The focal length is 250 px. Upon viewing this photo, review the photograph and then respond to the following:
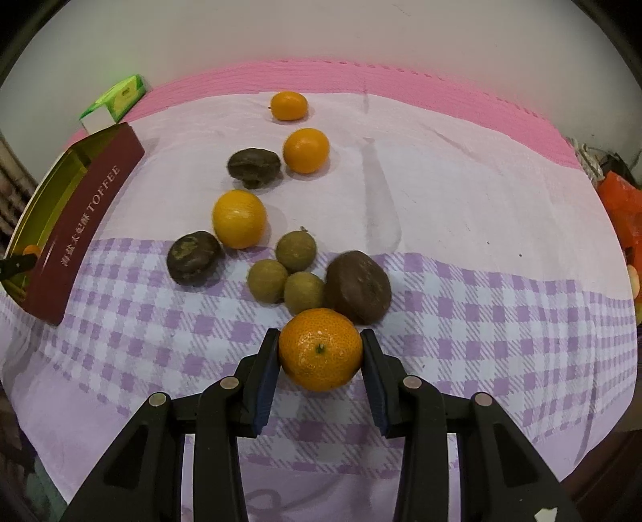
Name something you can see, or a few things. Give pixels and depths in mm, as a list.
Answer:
- mandarin [320,348]: 99 mm
- checked cloth [482,321]: 142 mm

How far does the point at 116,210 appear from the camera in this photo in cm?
18.6

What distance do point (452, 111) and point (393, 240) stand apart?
0.267 meters

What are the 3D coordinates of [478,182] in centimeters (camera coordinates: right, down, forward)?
(15.7, -8.9, 19.6)

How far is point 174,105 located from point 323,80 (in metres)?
0.236

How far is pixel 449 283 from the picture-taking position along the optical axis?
0.497 ft

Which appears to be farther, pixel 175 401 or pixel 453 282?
pixel 453 282

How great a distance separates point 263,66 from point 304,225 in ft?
1.204

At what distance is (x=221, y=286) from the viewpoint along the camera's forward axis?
152 millimetres

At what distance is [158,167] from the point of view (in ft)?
0.682

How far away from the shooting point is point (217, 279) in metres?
0.154

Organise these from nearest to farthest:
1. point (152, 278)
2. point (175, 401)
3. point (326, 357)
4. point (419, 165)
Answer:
point (175, 401)
point (326, 357)
point (152, 278)
point (419, 165)

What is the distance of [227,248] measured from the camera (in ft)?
0.538

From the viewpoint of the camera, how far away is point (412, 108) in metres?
0.251

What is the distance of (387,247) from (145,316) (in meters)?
0.177

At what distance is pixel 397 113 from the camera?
0.241 m

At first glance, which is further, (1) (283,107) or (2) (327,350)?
(1) (283,107)

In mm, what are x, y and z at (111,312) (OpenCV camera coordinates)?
(-162, 31, 142)
